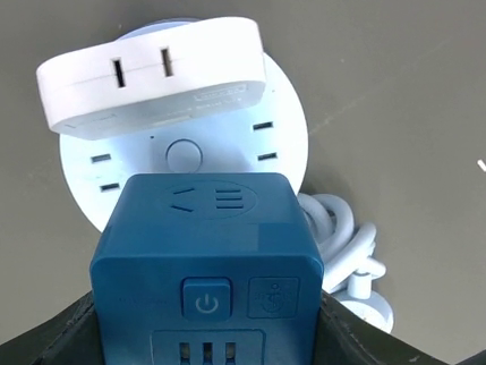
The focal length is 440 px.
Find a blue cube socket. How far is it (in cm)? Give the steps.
Position in the image: (207, 265)
Edge pixels: (94, 296), (320, 296)
Size in the image = 320 - 94 = 226 px
Physical size ~ 5.8 cm
Depth = focal length * physical size / size in the image = 440 * 5.8 / 226 = 11.3 cm
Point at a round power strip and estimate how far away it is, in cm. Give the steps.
Position in the image: (263, 136)
Edge pixels: (78, 204), (303, 115)
Size in the image = sqrt((303 - 78)**2 + (204 - 115)**2) = 242 px
Physical size ~ 10.0 cm
Depth = focal length * physical size / size in the image = 440 * 10.0 / 242 = 18.2 cm
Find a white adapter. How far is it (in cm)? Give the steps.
Position in the image: (158, 78)
Edge pixels: (43, 104), (263, 55)
Size in the image = sqrt((263 - 43)**2 + (104 - 55)**2) = 225 px
Physical size ~ 6.3 cm
Depth = focal length * physical size / size in the image = 440 * 6.3 / 225 = 12.3 cm
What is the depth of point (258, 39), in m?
0.12
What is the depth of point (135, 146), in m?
0.18
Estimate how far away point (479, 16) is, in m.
0.18
